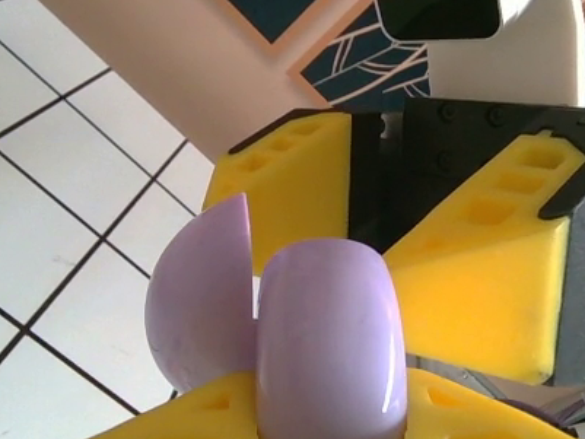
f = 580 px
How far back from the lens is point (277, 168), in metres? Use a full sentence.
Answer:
The distance from the camera to point (277, 168) is 0.157 m.
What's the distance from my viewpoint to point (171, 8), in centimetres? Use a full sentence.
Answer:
From the viewpoint of this photo, point (171, 8) is 60.1 cm away.
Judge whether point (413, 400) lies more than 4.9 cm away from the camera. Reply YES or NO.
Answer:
YES.
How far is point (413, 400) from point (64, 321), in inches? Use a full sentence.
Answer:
Taking depth into account, point (413, 400) and point (64, 321) are 12.7 in apart.
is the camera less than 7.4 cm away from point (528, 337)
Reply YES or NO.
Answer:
NO.
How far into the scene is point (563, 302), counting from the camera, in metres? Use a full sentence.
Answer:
In this image, the depth of point (563, 302) is roughly 0.109 m.
